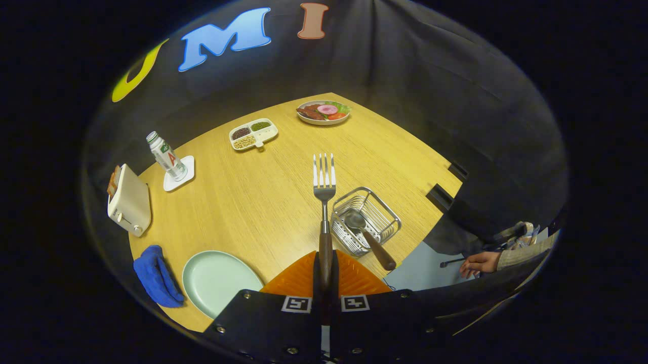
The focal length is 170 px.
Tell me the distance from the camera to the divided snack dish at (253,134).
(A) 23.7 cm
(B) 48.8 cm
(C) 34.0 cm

(B)

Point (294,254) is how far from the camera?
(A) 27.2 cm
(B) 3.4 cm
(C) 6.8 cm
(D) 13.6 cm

(A)

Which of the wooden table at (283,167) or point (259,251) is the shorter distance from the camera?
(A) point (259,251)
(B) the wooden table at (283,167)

(A)

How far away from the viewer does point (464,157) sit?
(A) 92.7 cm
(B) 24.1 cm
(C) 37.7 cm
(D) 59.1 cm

(D)

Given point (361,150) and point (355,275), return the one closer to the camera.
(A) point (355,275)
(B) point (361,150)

(A)

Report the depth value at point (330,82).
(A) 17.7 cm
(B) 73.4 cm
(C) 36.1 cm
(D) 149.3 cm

(B)

